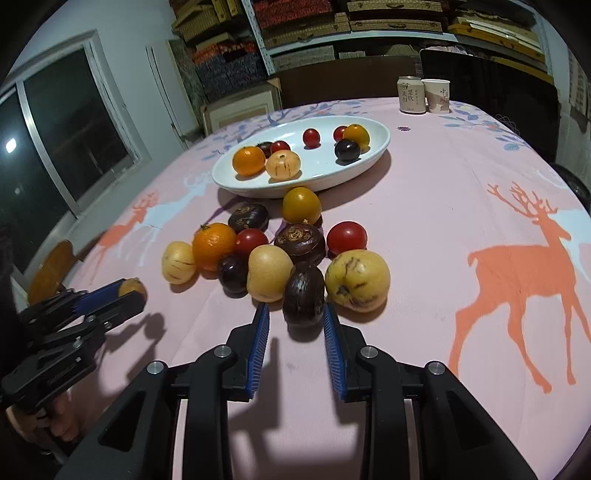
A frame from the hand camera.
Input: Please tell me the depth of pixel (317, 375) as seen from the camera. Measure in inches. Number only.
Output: 4.8
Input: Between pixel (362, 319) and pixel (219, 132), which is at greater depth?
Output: pixel (219, 132)
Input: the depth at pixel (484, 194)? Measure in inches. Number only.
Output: 7.2
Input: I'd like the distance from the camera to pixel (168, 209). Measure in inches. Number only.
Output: 13.3
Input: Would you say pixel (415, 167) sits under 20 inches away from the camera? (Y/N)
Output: Y.
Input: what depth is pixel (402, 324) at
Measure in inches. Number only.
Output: 5.1
